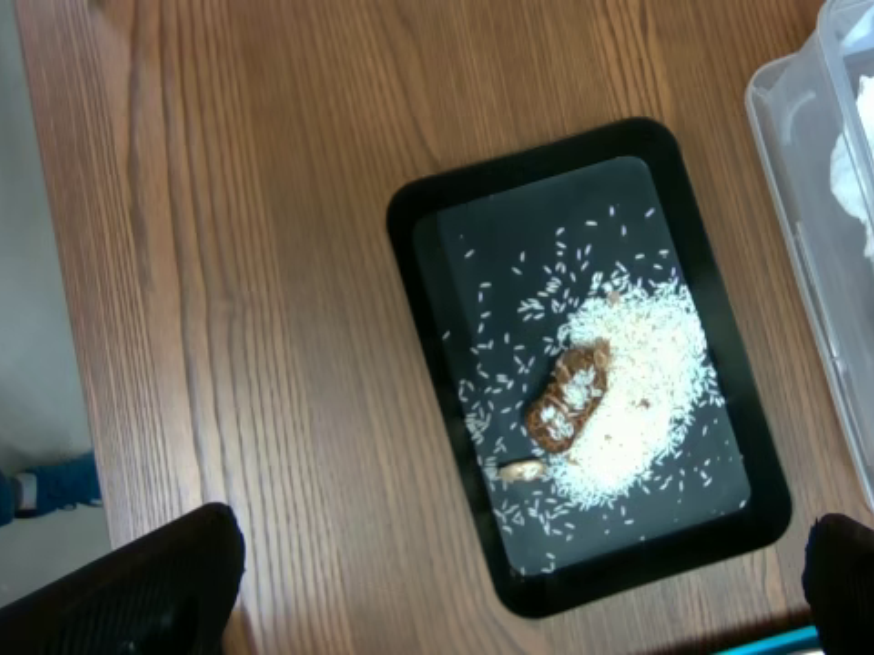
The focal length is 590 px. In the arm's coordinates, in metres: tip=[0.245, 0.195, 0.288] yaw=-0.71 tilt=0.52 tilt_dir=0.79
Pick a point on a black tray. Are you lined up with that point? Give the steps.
Black tray: pixel (485, 211)
Going straight down, the gripper lands at: (504, 410)
Offset right in the picture ~ -0.015 m
Offset up in the picture ~ 0.131 m
Picture right, in the arm's axes = (cos(yaw), sin(yaw)) = (cos(-0.71), sin(-0.71)) = (0.758, -0.652)
Picture up, in the arm's axes = (-sin(yaw), cos(yaw)) = (0.652, 0.758)
Move = offset right * picture right + offset up * picture up = -0.015 * (0.758, -0.652) + 0.131 * (0.652, 0.758) = (0.074, 0.109) m
Target = tip + move = (0.245, 0.195) + (0.074, 0.109) = (0.319, 0.304) m
Distance to move = sqrt(0.074**2 + 0.109**2) = 0.132 m
Lined up (within 0.02 m)? 0.132 >= 0.02, so no
